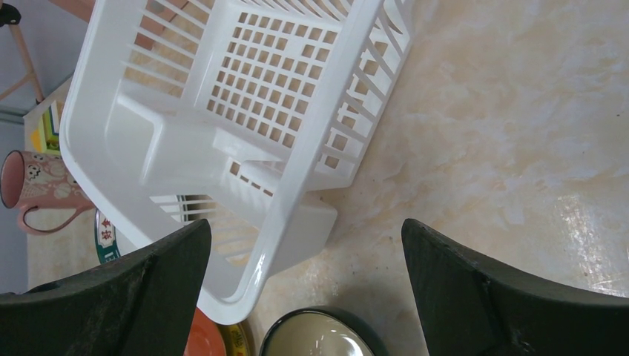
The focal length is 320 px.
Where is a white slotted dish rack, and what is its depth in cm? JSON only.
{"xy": [228, 118], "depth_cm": 41.8}
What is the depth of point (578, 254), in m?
0.237
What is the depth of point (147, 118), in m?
0.338
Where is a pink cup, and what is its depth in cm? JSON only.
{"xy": [38, 183], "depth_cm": 46.0}
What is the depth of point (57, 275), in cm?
61.5
